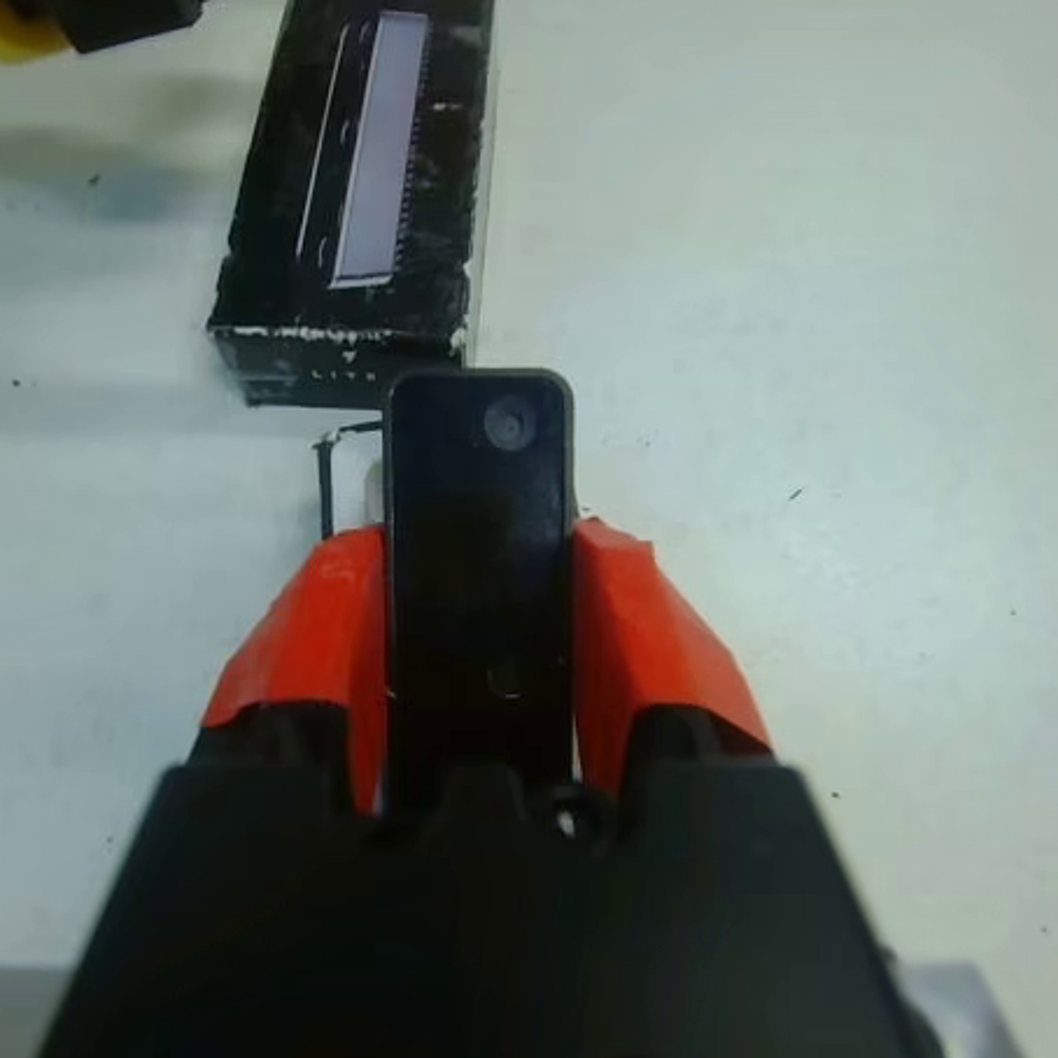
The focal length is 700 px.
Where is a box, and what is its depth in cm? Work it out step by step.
Position in the image: (360, 222)
Edge pixels: (242, 188), (483, 214)
Size in pixels = √((483 − 242)² + (214 − 188)²) = 242 px
Real size ≈ 5.5 cm
Depth = focal length × real size / size in pixels = 700 × 5.5 / 242 = 15.9 cm
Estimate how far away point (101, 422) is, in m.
0.167
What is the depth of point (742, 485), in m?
0.151
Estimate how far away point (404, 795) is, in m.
0.112
